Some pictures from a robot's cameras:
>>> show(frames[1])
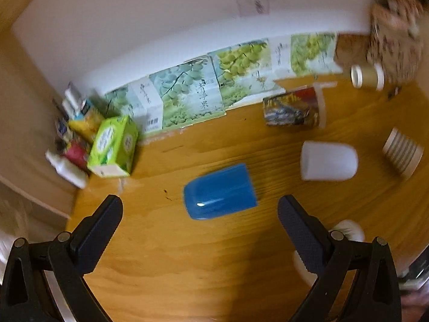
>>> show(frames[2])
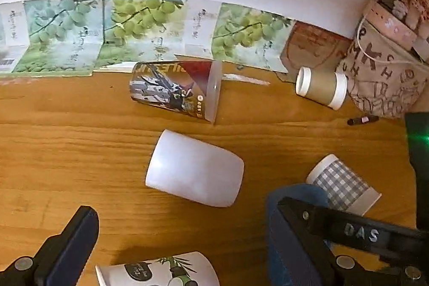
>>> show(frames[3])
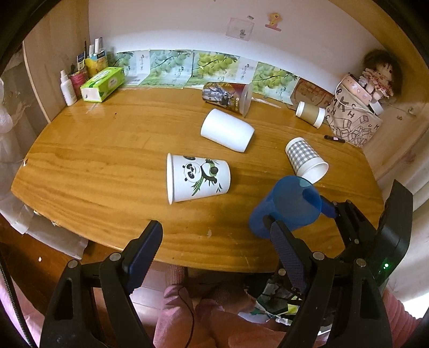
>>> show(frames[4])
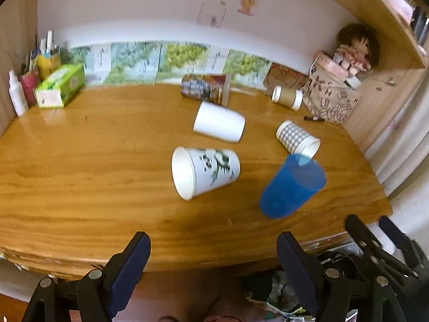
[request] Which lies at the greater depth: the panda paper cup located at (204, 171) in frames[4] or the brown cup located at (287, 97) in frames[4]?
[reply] the brown cup
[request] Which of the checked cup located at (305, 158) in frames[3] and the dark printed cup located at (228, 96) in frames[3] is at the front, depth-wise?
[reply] the checked cup
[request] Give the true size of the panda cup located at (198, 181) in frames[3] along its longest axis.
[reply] 8.8 cm
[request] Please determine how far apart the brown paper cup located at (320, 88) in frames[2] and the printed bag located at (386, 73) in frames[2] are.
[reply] 16.3 cm
